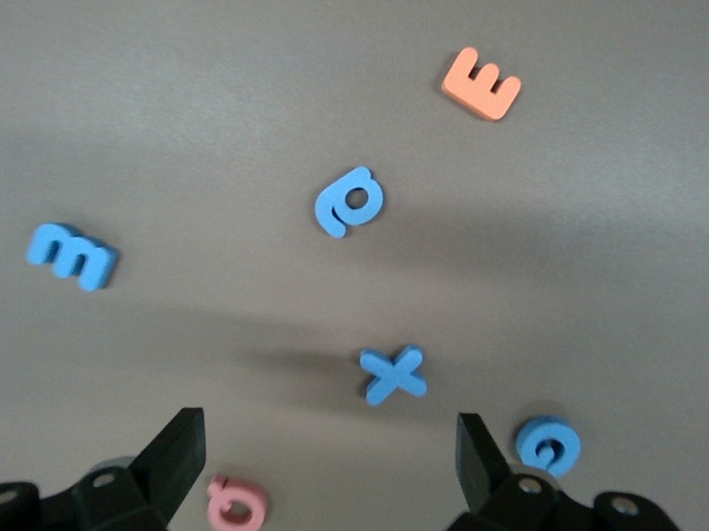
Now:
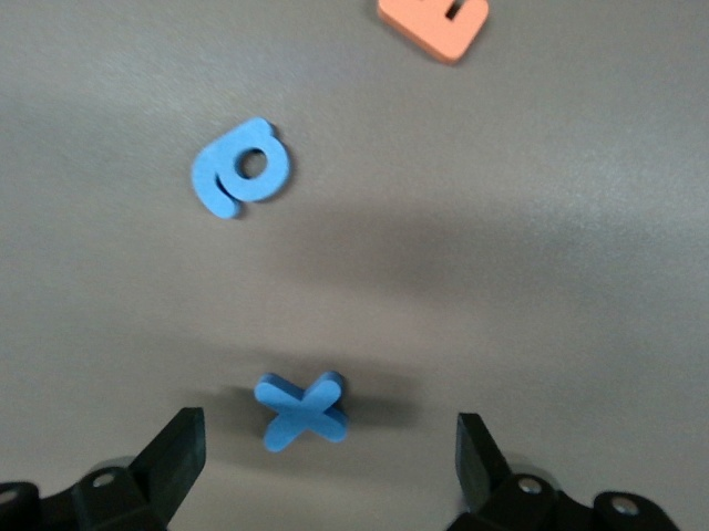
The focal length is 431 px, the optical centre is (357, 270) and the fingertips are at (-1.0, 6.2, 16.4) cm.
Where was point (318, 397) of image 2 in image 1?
[405, 363]
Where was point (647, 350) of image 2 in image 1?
[646, 318]
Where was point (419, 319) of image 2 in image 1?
[477, 301]
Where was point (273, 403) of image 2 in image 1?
[372, 369]
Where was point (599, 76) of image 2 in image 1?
[601, 124]
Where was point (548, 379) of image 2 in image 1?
[573, 344]
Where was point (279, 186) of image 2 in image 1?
[376, 213]
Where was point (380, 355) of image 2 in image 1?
[450, 329]
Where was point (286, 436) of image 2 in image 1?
[382, 393]
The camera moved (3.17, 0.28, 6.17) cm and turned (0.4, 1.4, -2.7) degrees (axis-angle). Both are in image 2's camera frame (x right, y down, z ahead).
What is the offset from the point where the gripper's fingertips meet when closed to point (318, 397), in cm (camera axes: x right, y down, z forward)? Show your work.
Same point in image 1: (405, 363)
Lens distortion: small
Without the rotation = (405, 363) rotated by (-0.4, -1.4, 2.7) degrees = (390, 368)
Shift in x = 390 - 318 = 72 px
Pixels from centre = 390 - 357 = 33 px
Depth = (focal length × move right - pixels from centre × move ahead) / shift = (431 × 3.17 - 33 × 6.17) / 72 = (1366.27 - 203.61) / 72 = 1162.66 / 72 = 16.1 cm
Right of the camera = (x - centre x) × depth / focal length = (318 - 357) × 16.1 / 431 = -1.5 cm
Down from the camera = (y - centre y) × depth / focal length = (397 - 270) × 16.1 / 431 = 4.7 cm
Offset = (right, down, depth) - fingertips = (-1.5, 4.7, 16.1) - (-1.0, 6.2, 16.4) = (-0.5, -1.5, -0.3) cm
Between the fingers? maybe
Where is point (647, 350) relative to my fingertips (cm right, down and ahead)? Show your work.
Same point in image 1: (646, 318)
Lens distortion: small
Without the rotation = (646, 318) rotated by (-0.4, -1.4, 2.7) degrees = (629, 333)
Shift in x = 629 - 647 = -18 px
Pixels from centre = 629 - 357 = 272 px
Depth = (focal length × move right - pixels from centre × move ahead) / shift = (431 × 3.17 - 272 × 6.17) / (-18) = (1366.27 - 1678.24) / (-18) = -311.97 / (-18) = 17.3 cm
Right of the camera = (x - centre x) × depth / focal length = (647 - 357) × 17.3 / 431 = 11.6 cm
Down from the camera = (y - centre y) × depth / focal length = (350 - 270) × 17.3 / 431 = 3.2 cm
Offset = (right, down, depth) - fingertips = (11.6, 3.2, 17.3) - (-1.0, 6.2, 16.4) = (12.6, -3.0, 0.9) cm
Between the fingers? no
